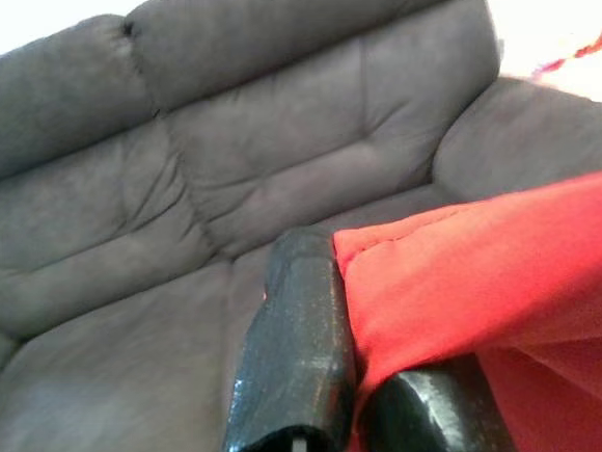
Prompt: From where this photo was taken, how far away is the surface at (34, 183)?
Options: 165.4 cm | 86.0 cm
Response: 86.0 cm

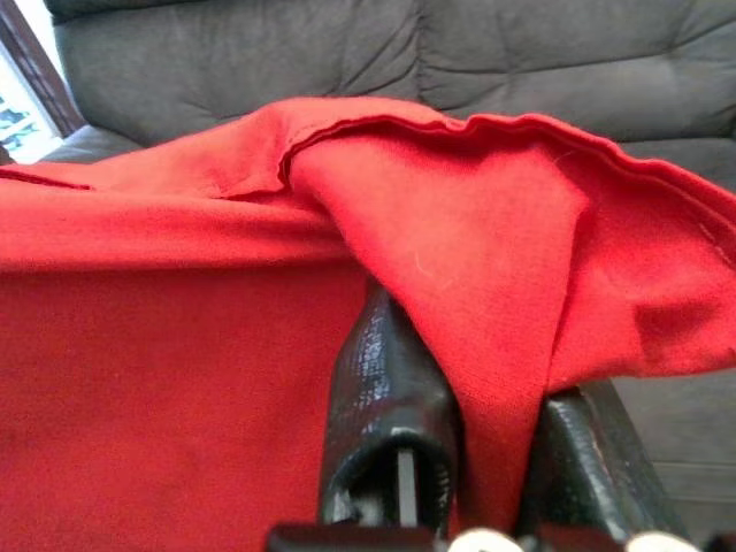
Prompt: From where this photo was taken, how far away is the surface at (259, 117)?
Options: 17.4 cm | 10.1 cm | 5.9 cm
Response: 10.1 cm

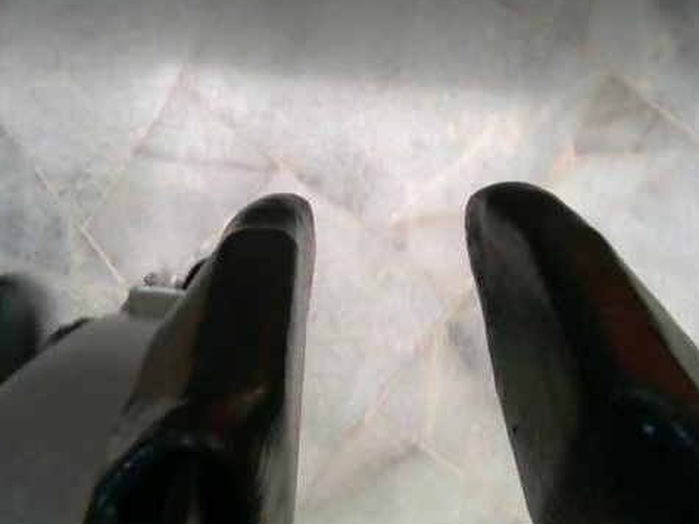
Prompt: From where this photo was taken, how far away is the surface at (411, 365)?
Options: 33.6 cm | 65.6 cm
Response: 65.6 cm

